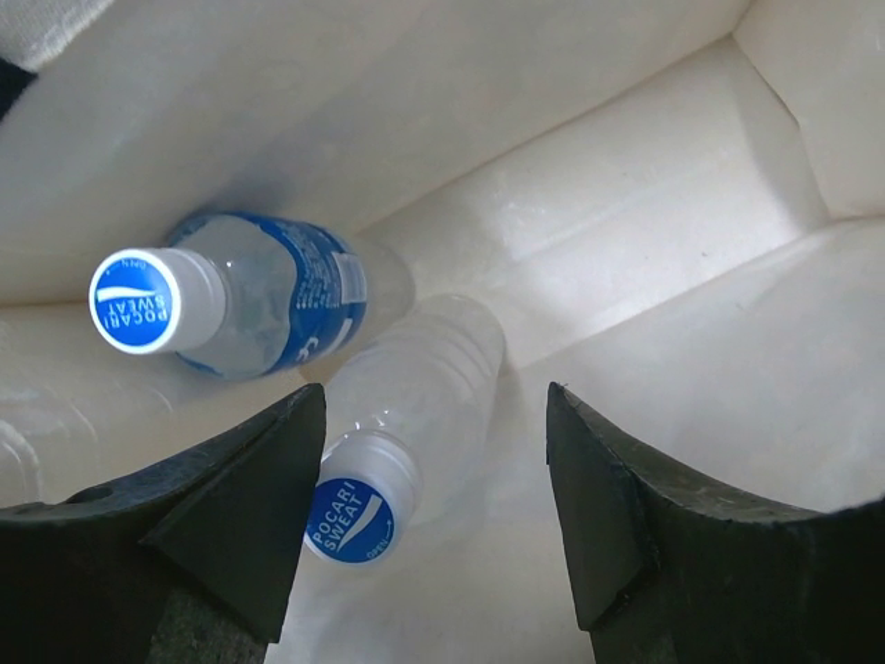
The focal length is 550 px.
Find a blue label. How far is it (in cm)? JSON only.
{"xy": [351, 519], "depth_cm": 13.3}
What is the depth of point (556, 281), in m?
0.33
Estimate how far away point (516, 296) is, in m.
0.34
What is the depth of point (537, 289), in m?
0.33
